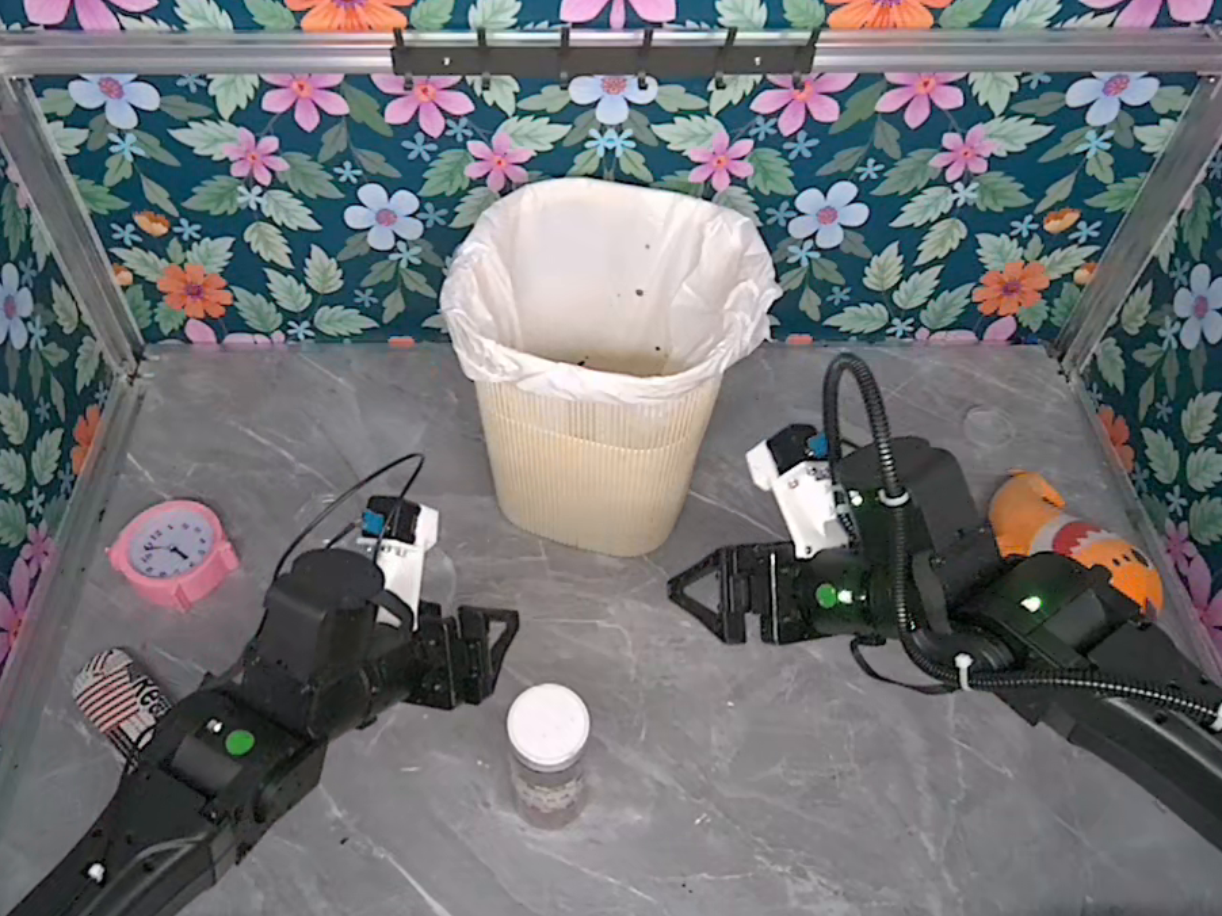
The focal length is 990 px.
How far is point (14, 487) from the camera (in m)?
1.04
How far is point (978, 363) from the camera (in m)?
1.22
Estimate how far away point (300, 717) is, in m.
0.58
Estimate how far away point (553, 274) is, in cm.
98.7
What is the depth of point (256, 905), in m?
0.83
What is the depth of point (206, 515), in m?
1.02
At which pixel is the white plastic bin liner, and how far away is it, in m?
(603, 290), 0.993 m
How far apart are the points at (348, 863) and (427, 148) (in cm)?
70.2
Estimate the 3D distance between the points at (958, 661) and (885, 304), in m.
0.76
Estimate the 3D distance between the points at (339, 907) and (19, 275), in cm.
71.6
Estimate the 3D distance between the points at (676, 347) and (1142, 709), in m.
0.56
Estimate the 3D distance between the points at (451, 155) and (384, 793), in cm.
64.2
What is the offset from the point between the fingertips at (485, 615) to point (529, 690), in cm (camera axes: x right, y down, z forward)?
3.4, 5.7, -0.7
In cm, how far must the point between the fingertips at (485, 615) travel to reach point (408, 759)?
21.4
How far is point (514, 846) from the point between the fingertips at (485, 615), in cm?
23.0
